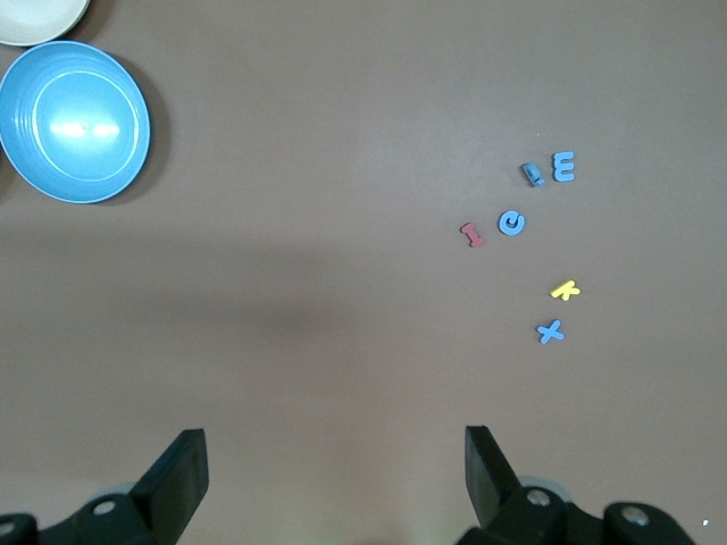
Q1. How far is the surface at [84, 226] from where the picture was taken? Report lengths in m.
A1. 0.607 meters

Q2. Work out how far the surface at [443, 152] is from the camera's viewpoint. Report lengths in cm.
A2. 56.9 centimeters

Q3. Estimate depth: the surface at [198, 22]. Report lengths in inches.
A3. 21.6 inches

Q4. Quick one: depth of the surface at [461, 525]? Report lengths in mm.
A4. 670 millimeters

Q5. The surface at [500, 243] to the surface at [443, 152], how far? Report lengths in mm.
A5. 142 millimeters

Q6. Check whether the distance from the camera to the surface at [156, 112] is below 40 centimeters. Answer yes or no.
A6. no

